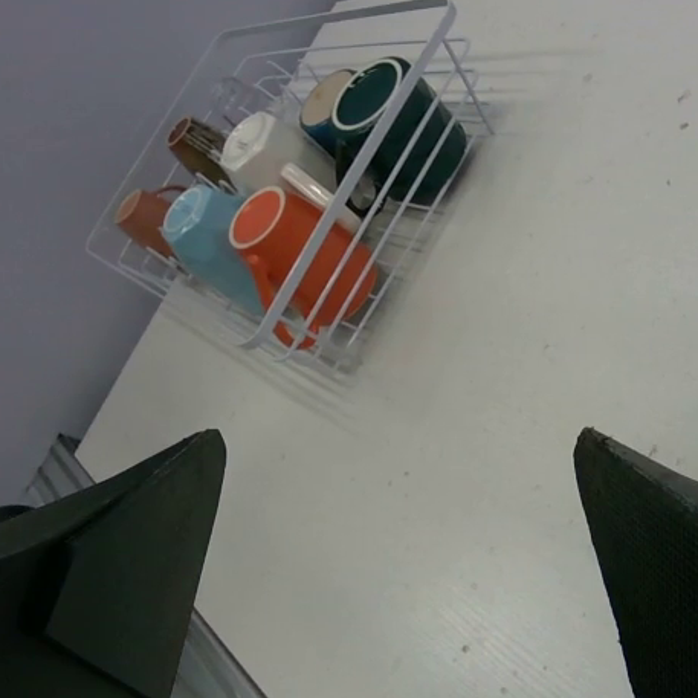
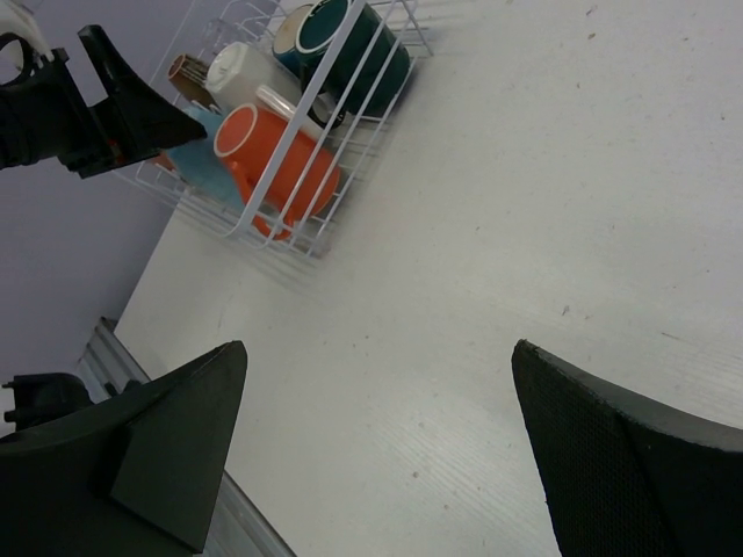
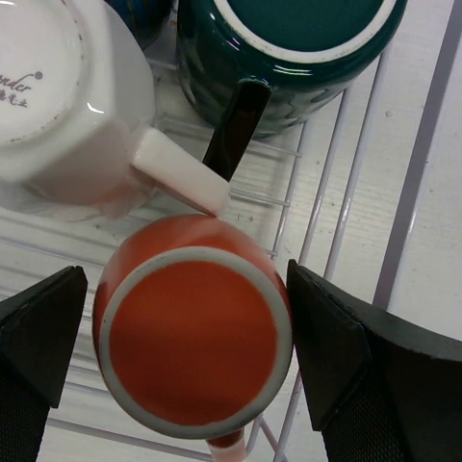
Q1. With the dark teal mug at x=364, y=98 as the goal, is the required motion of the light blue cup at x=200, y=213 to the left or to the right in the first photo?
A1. Right

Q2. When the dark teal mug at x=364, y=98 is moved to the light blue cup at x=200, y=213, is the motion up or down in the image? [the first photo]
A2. Down

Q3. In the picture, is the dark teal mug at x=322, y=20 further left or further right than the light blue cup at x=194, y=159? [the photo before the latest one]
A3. Right

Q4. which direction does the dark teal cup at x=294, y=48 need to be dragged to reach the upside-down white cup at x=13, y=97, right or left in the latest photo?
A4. Left

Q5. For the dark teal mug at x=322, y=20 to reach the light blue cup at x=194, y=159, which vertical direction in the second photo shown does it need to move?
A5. Down

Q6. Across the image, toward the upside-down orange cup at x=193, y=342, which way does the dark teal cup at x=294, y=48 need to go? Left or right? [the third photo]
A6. Left

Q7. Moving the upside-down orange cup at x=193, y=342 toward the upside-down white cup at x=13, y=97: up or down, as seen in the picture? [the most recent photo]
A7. Up

